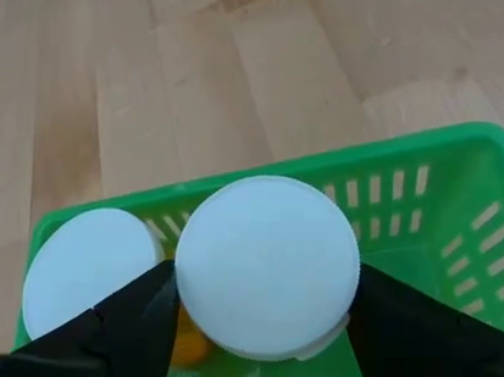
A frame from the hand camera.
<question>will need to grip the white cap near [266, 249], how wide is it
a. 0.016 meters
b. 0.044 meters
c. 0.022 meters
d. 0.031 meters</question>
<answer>b</answer>
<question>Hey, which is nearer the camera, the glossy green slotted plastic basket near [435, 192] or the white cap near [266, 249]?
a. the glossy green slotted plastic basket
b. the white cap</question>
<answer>b</answer>
